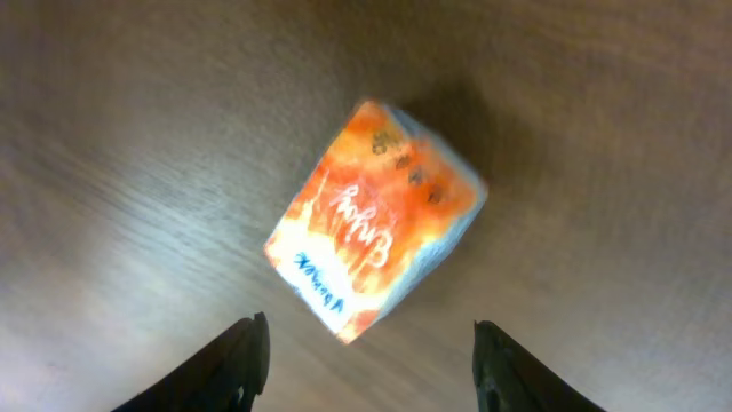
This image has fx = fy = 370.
Prompt: closer one? pixel <397, 369> / pixel <673, 96>
(a) pixel <673, 96>
(b) pixel <397, 369>
Response: a

Prompt: What distance separates pixel <582, 291> from the camera?
(a) 9.3 in
(b) 17.6 in
(c) 4.9 in
Response: c

Prompt: I'm trying to figure out if pixel <308, 45> or pixel <214, 378> is closer to the camera. Which?
(a) pixel <214, 378>
(b) pixel <308, 45>
Response: a

Prompt: Under 1.9 in from the camera, pixel <691, 46>?
(a) No
(b) Yes
Response: a

Prompt: How far is pixel <673, 96> away from pixel <308, 45>?
(a) 11.6 in
(b) 4.9 in
(c) 7.5 in
Response: b

Prompt: Say how far pixel <397, 369> is from pixel <691, 46>.
(a) 11.2 in
(b) 1.6 in
(c) 3.1 in
(d) 5.9 in
Response: d

Prompt: How far away does pixel <673, 176> sit from the point where this was shot?
(a) 4.3 in
(b) 2.5 in
Response: a

